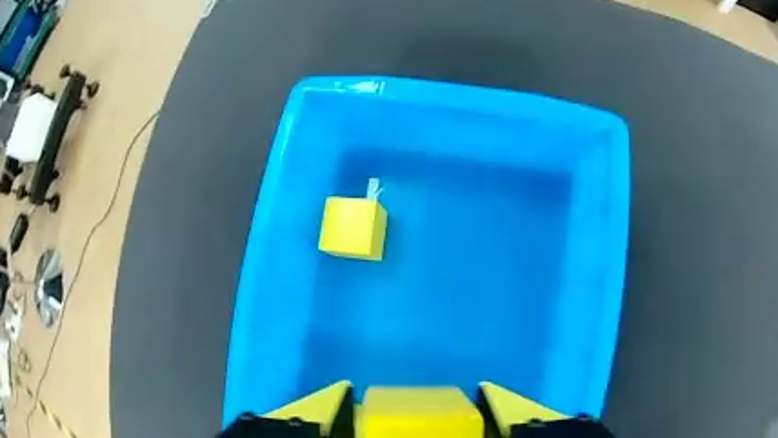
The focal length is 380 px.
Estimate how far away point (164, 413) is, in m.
0.23
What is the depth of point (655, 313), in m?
0.21
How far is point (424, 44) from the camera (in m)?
0.26
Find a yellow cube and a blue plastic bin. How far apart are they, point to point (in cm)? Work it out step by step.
Yellow cube: pixel (353, 226), depth ~ 20.3 cm
Blue plastic bin: pixel (495, 284), depth ~ 22.1 cm
Offset in the image plane ~ 8.7 cm
Depth offset = 22.1 - 20.3 = 1.8 cm
Total distance = sqrt(offset in the image plane**2 + depth offset**2) = sqrt(8.7**2 + 1.8**2) = 8.9 cm
